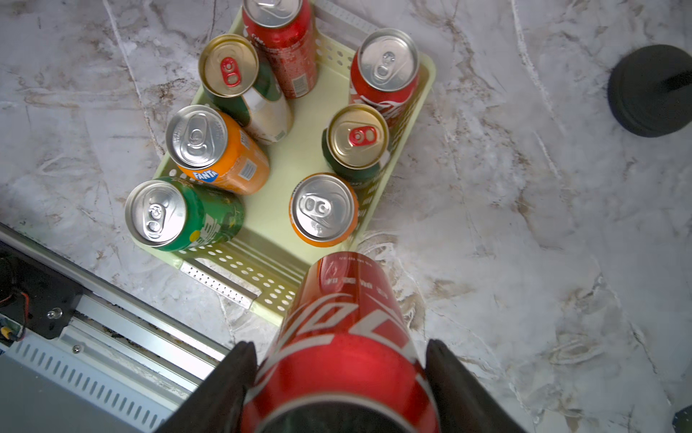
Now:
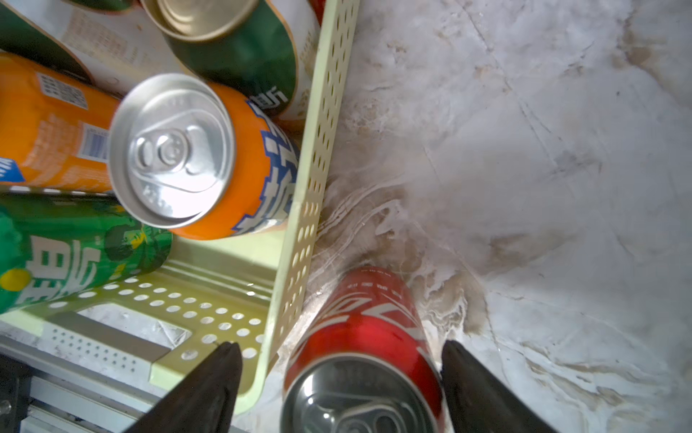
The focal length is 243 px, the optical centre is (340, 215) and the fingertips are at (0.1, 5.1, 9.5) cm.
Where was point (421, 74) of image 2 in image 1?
[422, 178]
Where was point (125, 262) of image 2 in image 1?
[223, 235]
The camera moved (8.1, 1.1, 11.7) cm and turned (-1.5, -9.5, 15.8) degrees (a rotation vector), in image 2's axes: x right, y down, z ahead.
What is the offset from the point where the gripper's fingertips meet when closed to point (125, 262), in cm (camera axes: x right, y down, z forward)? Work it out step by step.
In image 1: (223, 235)
Lens distortion: small
Without the rotation = (223, 235) rotated by (1.5, 9.5, -15.8) degrees = (277, 252)
Shift in x = 277 − 125 = 152 px
Pixels from centre = 277 − 340 = -63 px
Depth = (focal length × move right − pixels from centre × move ahead) / shift = (243 × 8.1 − (-63) × 11.7) / 152 = (1968.3 − (-737.1)) / 152 = 2705.4 / 152 = 17.8 cm
Right of the camera ≈ -15.8 cm
Down from the camera ≈ 3.2 cm
From the fingertips = (right, down, depth) − fingertips = (-15.8, 3.2, 17.8) − (0.1, 5.1, 9.5) = (-15.9, -1.9, 8.3) cm
Between the fingers? no
